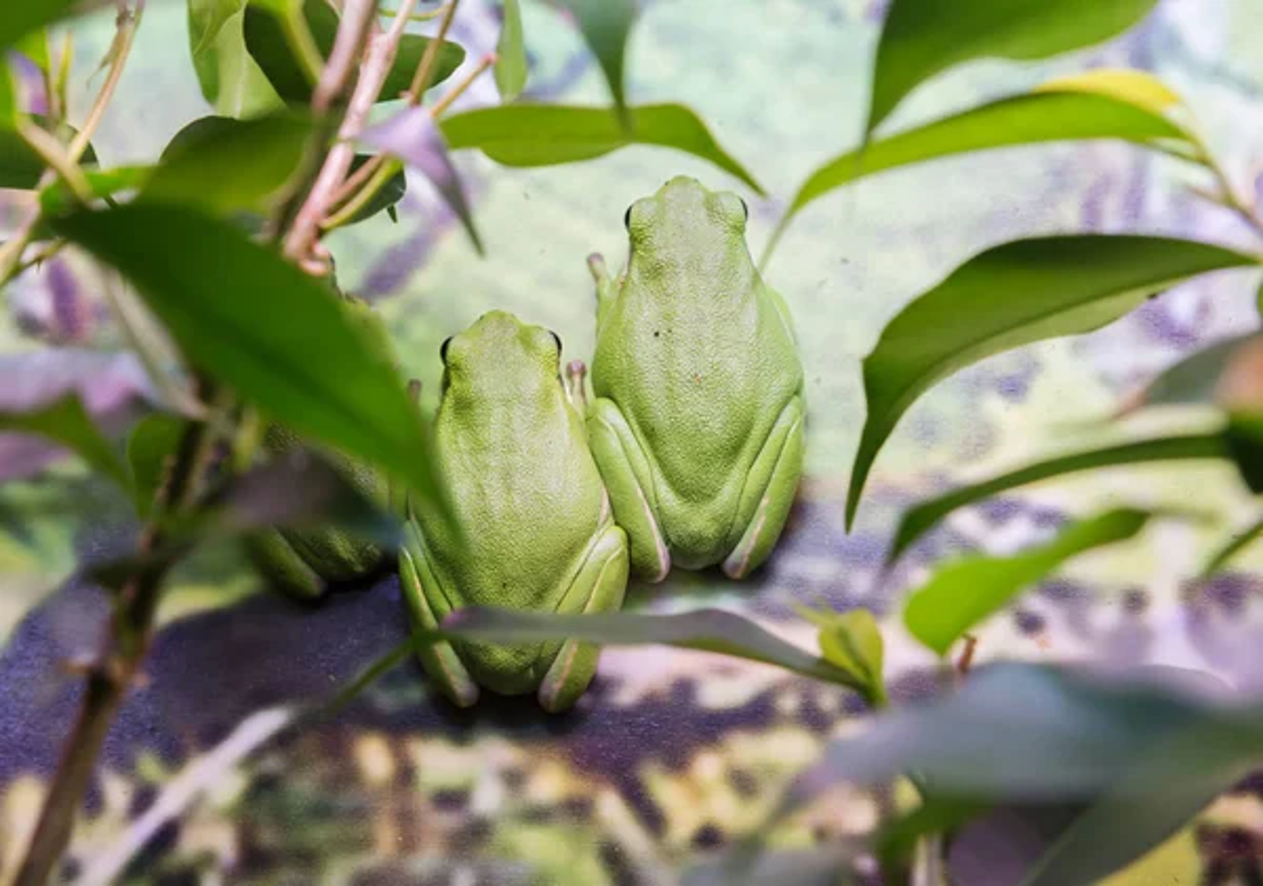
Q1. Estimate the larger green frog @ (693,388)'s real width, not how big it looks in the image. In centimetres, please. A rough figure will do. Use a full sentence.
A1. The width of the larger green frog @ (693,388) is 4 cm.

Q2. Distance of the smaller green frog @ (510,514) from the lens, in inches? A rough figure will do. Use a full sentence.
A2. In camera coordinates, the smaller green frog @ (510,514) has a depth of 12 in.

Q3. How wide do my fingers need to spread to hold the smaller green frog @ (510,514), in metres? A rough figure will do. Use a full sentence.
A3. The smaller green frog @ (510,514) is approximately 0.04 m in width.

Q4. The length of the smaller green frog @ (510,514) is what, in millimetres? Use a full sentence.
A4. The longest measurement of the smaller green frog @ (510,514) is around 70 mm.

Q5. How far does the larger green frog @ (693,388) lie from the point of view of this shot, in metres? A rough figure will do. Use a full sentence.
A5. The larger green frog @ (693,388) sits 0.33 m from the camera.

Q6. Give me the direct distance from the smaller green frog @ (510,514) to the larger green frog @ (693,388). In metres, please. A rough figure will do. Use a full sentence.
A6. Taking depth into account, the smaller green frog @ (510,514) and the larger green frog @ (693,388) are 0.04 m apart.

